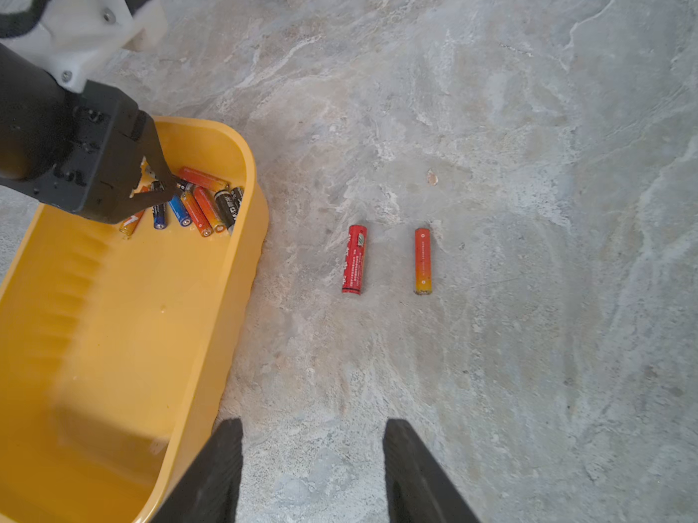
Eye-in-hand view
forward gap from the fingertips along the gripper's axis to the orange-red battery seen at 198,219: 198 mm
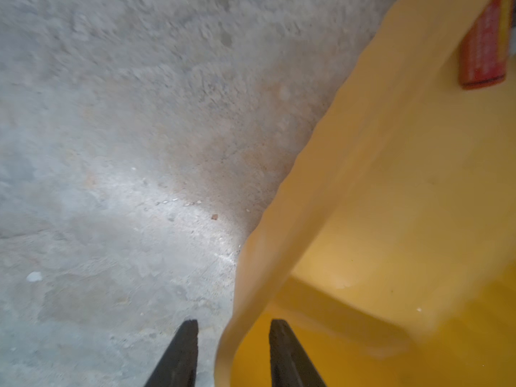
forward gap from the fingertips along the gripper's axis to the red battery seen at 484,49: 53 mm
